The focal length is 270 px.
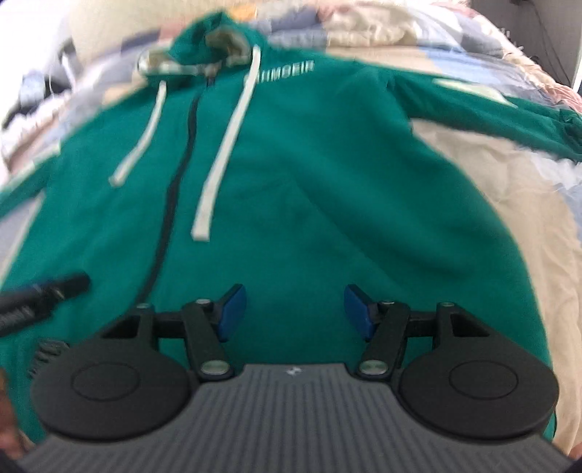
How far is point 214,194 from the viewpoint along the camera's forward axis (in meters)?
0.214

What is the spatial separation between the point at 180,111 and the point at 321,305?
355 mm

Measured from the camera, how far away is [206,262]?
18.7 centimetres

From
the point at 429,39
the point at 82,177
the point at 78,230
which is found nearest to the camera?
the point at 78,230

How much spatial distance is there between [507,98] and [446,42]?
10.92 inches

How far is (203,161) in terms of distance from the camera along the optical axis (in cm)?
24.9

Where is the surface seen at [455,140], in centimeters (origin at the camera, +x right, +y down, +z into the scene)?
(19.8, -10.7, 28.4)

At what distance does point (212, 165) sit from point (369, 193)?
14.5 centimetres

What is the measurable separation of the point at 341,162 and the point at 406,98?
0.187 m

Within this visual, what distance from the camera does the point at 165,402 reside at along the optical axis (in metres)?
0.042

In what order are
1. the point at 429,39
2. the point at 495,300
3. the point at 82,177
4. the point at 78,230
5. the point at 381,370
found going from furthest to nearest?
1. the point at 429,39
2. the point at 82,177
3. the point at 78,230
4. the point at 495,300
5. the point at 381,370

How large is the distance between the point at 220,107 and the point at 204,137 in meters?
0.074

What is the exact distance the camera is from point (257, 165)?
8.96 inches

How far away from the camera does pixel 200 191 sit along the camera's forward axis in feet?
0.743

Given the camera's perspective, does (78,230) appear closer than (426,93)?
Yes

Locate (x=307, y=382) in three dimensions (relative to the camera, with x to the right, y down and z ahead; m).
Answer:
(0.002, 0.035, 0.053)

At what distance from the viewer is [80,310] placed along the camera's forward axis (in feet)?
0.565

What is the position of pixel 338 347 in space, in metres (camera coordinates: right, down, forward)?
(0.024, 0.070, 0.144)

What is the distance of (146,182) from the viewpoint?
0.248m

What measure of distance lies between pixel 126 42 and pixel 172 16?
24.8cm

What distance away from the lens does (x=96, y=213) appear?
0.792ft

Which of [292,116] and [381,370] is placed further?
[292,116]
